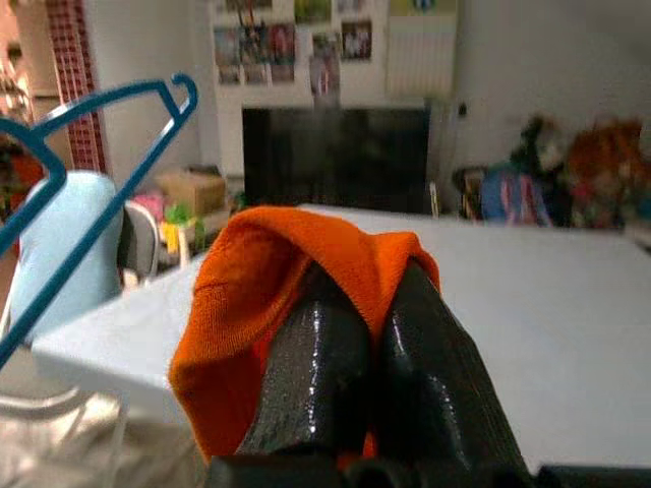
The spot at pixel (478, 367) is at a depth of 62 mm.
The depth of the spot at pixel (260, 407) is 60 mm.
The image puts the spot at pixel (581, 376) at a depth of 385 mm.
From the spot at pixel (581, 376) to the spot at pixel (137, 258) it is 984 mm.
Looking through the camera, the spot at pixel (212, 403) is about 80 mm away.
distance from the spot at pixel (260, 407) to the spot at pixel (212, 403) is roughly 24 mm
Checking the spot at pixel (242, 271) against the spot at pixel (137, 258), the farther from the camera turns out to be the spot at pixel (137, 258).
